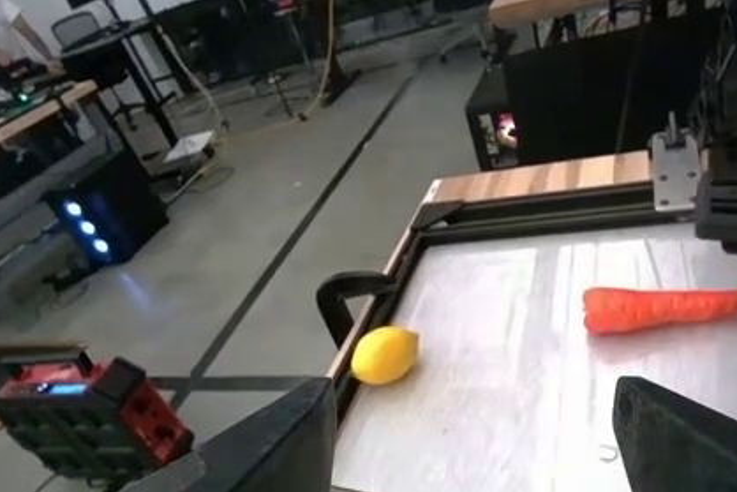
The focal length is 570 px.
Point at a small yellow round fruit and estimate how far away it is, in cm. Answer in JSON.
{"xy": [387, 348], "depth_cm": 53.8}
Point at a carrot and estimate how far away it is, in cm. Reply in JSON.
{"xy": [621, 311], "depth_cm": 50.0}
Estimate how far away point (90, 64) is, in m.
3.66
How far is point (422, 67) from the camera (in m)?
4.65
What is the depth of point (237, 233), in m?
3.16
